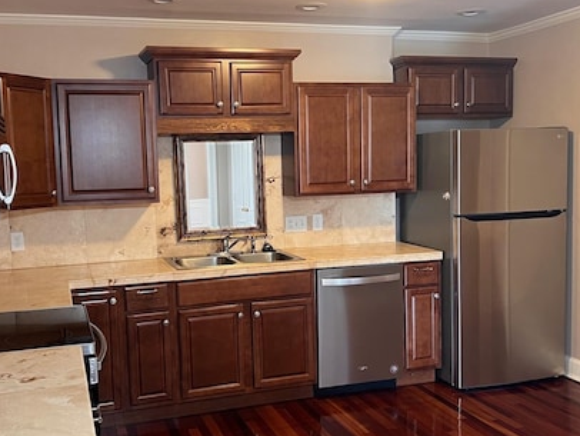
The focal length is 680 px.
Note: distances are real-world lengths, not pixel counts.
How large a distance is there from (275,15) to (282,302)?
1774 millimetres

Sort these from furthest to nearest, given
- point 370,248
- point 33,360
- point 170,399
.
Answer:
point 370,248 > point 170,399 > point 33,360

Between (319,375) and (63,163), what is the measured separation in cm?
197

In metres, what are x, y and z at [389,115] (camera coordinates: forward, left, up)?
(4.54, -0.65, 0.68)

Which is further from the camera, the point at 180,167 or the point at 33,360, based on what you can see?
the point at 180,167

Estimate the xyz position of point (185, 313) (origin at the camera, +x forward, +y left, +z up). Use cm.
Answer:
(390, 60, -55)

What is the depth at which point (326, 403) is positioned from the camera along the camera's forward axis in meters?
4.16

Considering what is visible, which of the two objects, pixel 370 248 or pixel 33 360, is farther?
pixel 370 248

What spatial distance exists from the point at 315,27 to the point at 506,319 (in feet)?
7.50

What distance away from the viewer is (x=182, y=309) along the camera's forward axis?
3.89 meters

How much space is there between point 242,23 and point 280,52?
46cm

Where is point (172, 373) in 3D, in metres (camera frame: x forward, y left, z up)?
(3.90, 0.68, -0.90)

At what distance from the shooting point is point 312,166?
4.40 m

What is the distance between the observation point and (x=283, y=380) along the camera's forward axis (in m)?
4.13

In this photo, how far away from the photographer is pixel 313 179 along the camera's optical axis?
14.5 feet

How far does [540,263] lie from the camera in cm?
439

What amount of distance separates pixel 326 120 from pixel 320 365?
1542mm

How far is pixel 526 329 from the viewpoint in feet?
14.5

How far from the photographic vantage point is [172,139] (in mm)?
4341

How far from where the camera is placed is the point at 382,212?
493 cm

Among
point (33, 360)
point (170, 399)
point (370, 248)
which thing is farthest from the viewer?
point (370, 248)

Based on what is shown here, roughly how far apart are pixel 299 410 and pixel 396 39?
272cm
